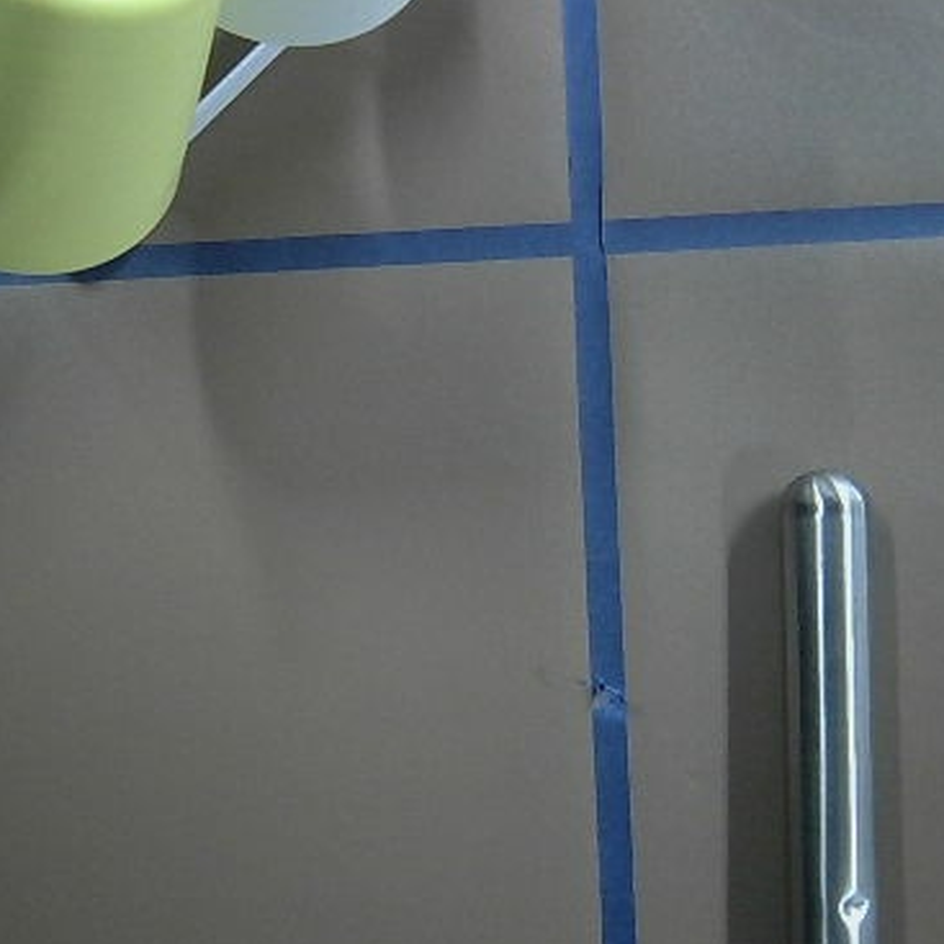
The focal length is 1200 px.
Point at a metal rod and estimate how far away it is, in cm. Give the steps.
Location: (826, 510)
Edges: (797, 779), (869, 777)
Size in pixels = sqrt((869 - 797)^2 + (779 - 777)^2) = 72 px
Physical size ≈ 1.9 cm
Distance = focal length * physical size / size in pixels = 1200 * 1.9 / 72 = 31.7 cm
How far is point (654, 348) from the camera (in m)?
0.346
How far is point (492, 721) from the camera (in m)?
0.350
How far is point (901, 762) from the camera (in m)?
0.346
